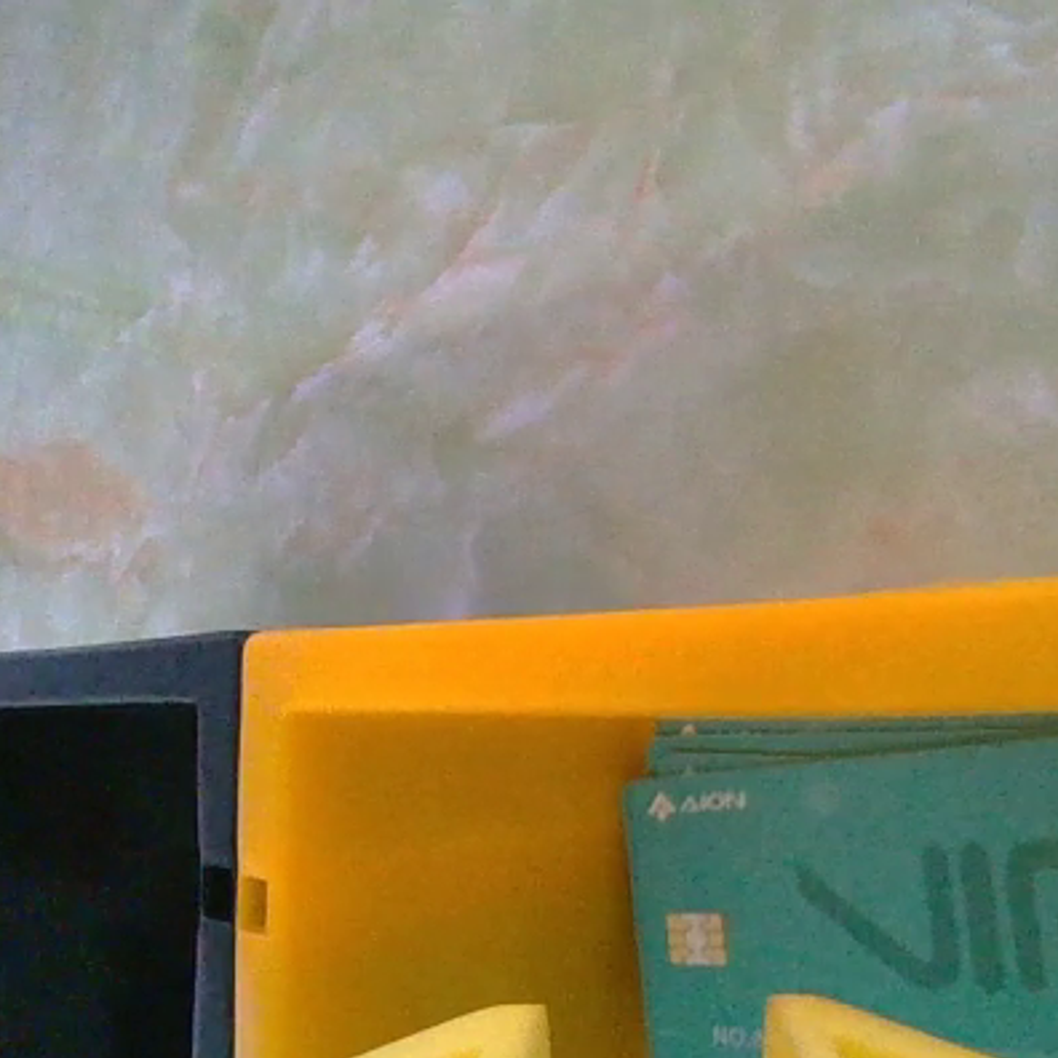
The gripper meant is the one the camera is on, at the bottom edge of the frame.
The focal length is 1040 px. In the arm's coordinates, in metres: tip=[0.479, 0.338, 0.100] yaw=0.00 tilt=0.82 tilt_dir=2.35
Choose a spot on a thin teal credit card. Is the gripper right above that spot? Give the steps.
Thin teal credit card: pixel (981, 893)
Going straight down, the gripper lands at: (945, 940)
Offset right in the image ~ 0.005 m
Offset up in the image ~ 0.007 m
Image right, in the arm's axes = (cos(yaw), sin(yaw)) = (cos(0.00), sin(0.00)) = (1.000, 0.000)
Image up, in the arm's axes = (-sin(yaw), cos(yaw)) = (0.000, 1.000)
Move = offset right * image right + offset up * image up = 0.005 * (1.000, 0.000) + 0.007 * (0.000, 1.000) = (0.005, 0.007) m
New position = tip + move = (0.479, 0.338) + (0.005, 0.007) = (0.484, 0.345) m
Distance to move = sqrt(0.005**2 + 0.007**2) = 0.009 m
Lined up (within 0.02 m)? 0.009 < 0.02, so yes
